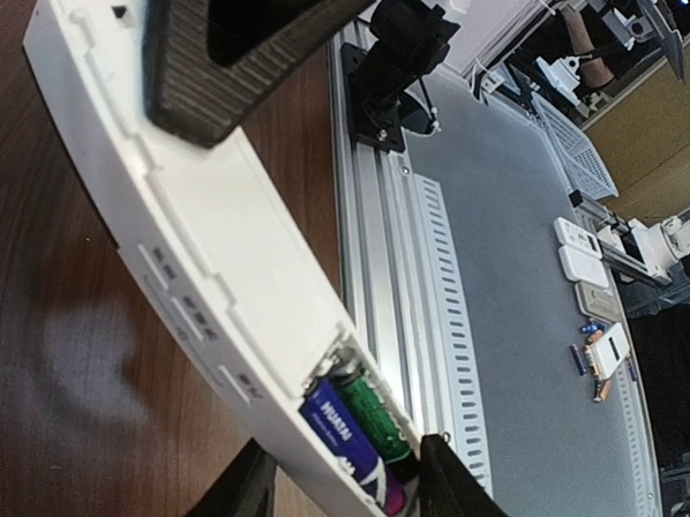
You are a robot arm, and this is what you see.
Q1. distance gripper fingertips→the blue battery near (x=323, y=410)?
A1. The straight-line distance between the gripper tips and the blue battery near (x=323, y=410) is 0.031 m.

Q2. Left/right offset of the dark battery near (x=359, y=395) with respect to the end effector?
A2. The TCP must translate sideways to align with the dark battery near (x=359, y=395), by 0.003 m right.

Q3. Work out how far the dark battery near (x=359, y=395) is from the camera's viewpoint.
A3. The depth of the dark battery near (x=359, y=395) is 0.083 m.

